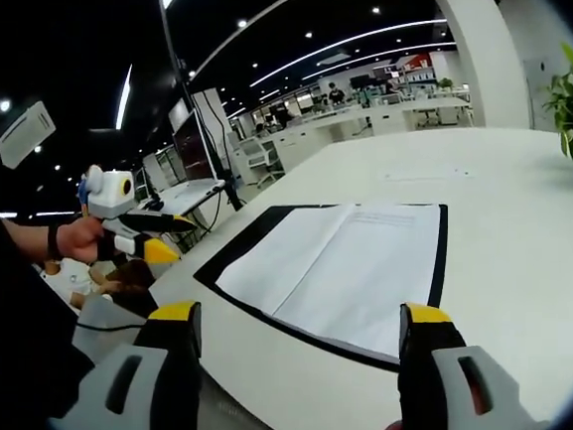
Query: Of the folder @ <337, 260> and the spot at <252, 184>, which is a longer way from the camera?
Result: The spot at <252, 184>
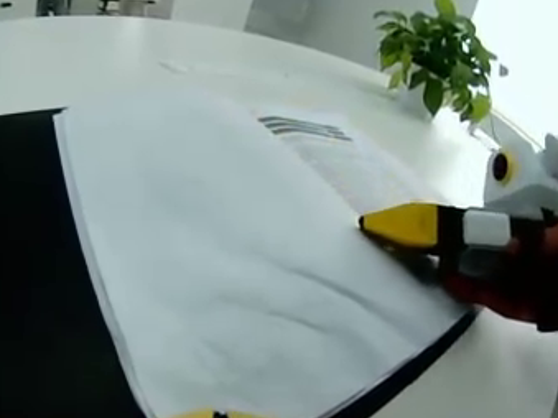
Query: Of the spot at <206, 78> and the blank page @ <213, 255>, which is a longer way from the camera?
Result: The spot at <206, 78>
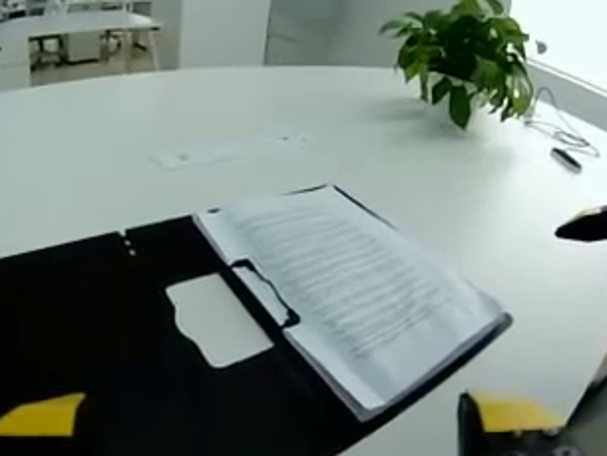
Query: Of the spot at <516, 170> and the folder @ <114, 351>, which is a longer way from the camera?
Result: The spot at <516, 170>
